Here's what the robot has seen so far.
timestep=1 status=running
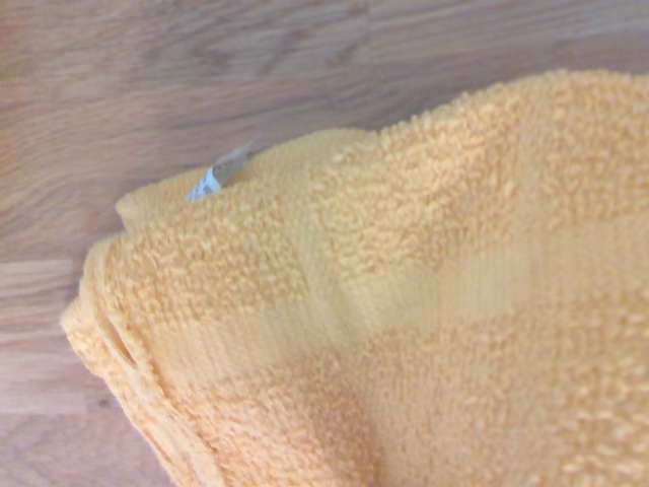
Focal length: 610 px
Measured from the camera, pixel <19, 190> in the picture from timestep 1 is 19.7 centimeters away.
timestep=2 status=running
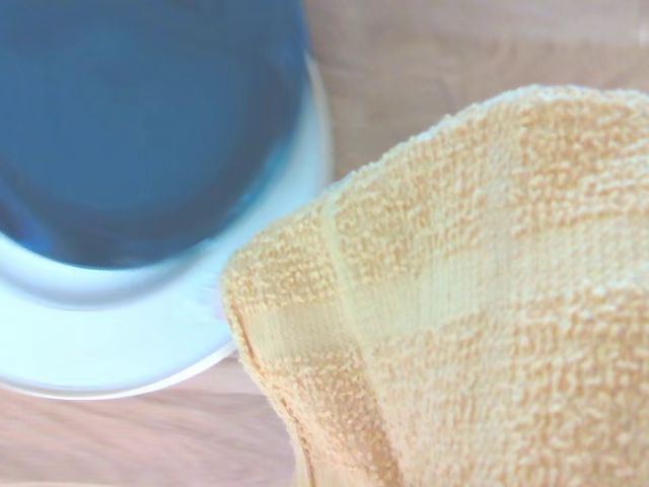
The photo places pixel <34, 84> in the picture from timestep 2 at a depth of 33.1 centimeters.
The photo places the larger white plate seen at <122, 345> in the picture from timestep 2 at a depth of 33.0 centimeters.
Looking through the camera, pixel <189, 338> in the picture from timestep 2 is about 32.9 centimeters away.
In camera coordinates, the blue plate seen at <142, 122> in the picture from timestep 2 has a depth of 33.2 centimeters.
